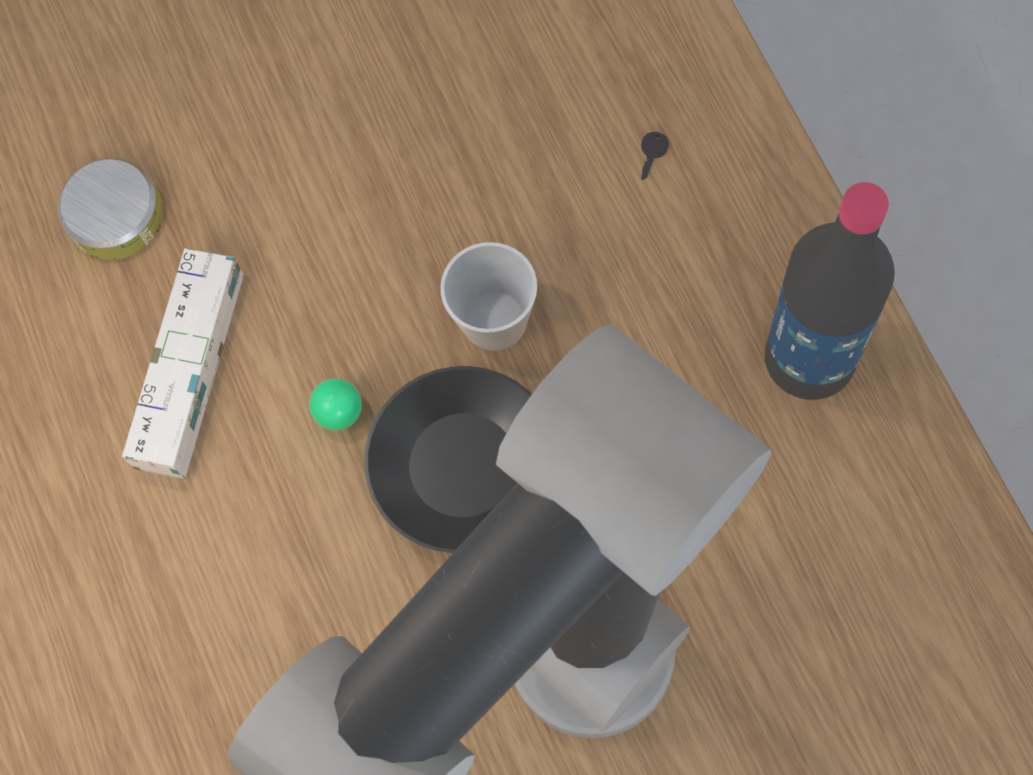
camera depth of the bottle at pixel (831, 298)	116 cm.
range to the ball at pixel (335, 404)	132 cm.
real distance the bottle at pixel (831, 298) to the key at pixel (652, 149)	32 cm.
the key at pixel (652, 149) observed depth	142 cm.
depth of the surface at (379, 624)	130 cm.
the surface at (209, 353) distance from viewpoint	135 cm.
